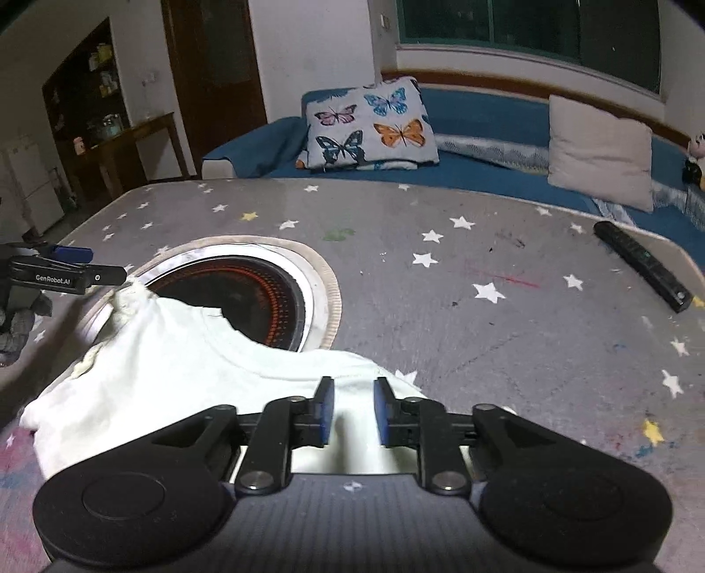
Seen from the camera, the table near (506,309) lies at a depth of 0.25 m.
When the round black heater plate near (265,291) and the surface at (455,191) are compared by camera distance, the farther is the surface at (455,191).
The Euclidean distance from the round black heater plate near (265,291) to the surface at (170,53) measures 2.82 m.
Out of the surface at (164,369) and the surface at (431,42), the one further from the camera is the surface at (431,42).
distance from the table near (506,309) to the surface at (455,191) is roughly 0.25 m
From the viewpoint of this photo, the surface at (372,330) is 0.25 m away.
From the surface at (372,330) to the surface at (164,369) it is 0.18 m.
